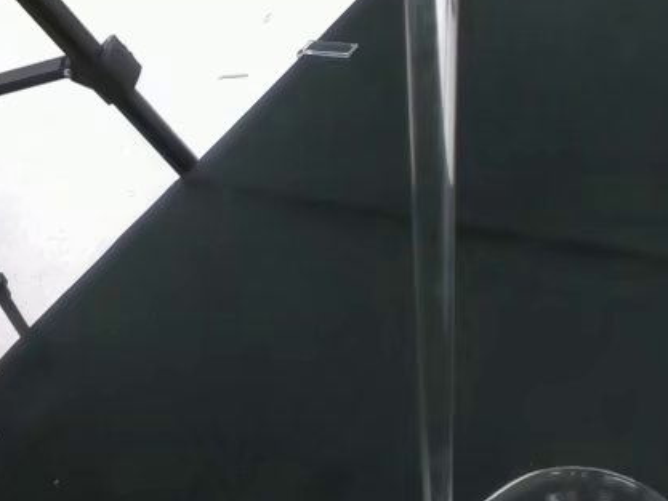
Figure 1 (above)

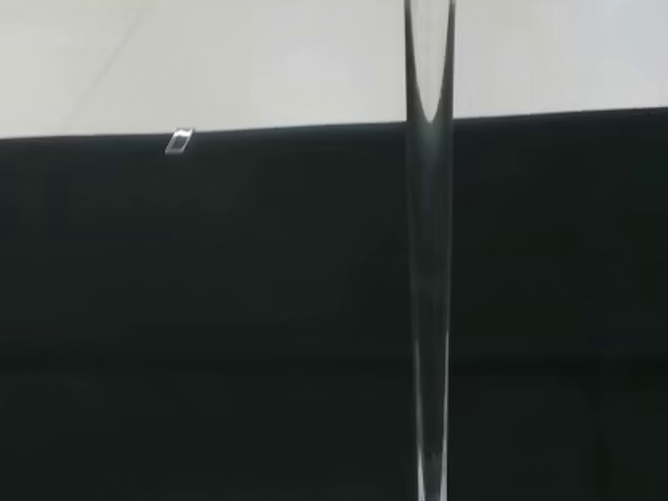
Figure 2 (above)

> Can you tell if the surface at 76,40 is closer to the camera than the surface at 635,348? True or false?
False
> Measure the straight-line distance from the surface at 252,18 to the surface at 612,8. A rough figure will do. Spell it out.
Four feet
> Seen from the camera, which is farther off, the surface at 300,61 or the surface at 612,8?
The surface at 300,61
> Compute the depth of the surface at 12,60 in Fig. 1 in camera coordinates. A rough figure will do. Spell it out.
Eight feet
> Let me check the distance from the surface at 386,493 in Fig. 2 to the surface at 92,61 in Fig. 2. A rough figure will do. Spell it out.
Eight feet
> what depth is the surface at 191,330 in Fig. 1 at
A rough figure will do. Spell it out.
Two feet
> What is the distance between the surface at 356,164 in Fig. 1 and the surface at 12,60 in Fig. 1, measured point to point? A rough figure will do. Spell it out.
Seven feet
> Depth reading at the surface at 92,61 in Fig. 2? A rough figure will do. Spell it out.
Nine feet
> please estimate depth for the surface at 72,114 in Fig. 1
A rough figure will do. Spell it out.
Seven feet
